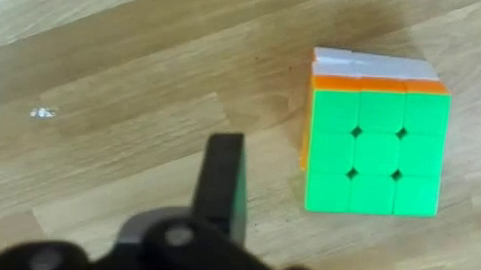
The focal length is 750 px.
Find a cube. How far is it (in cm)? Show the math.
Pixel: (378, 95)
Edge pixels: (306, 128), (444, 143)
Apparent size = sqrt((444 - 306)^2 + (143 - 128)^2) = 139 px
Physical size ≈ 5.5 cm
Distance = focal length * physical size / apparent size = 750 * 5.5 / 139 = 29.7 cm
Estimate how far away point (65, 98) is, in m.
0.346
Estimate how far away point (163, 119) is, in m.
0.351
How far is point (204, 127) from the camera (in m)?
0.353
